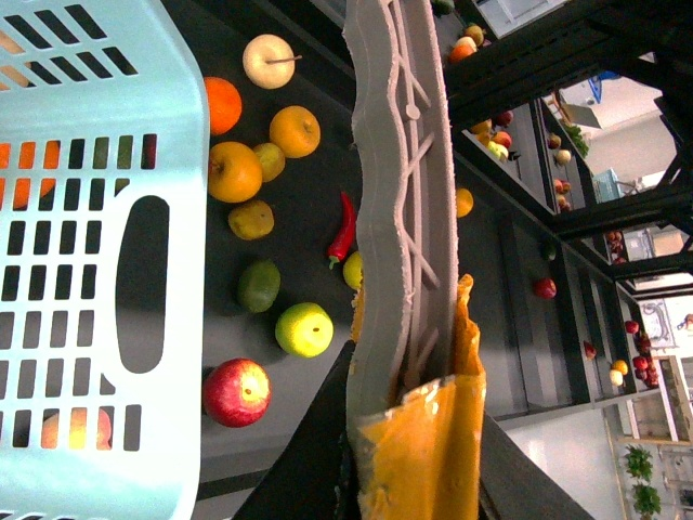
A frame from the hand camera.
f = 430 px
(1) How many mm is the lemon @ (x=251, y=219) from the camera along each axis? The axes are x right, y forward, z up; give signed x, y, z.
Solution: -128, 588, 62
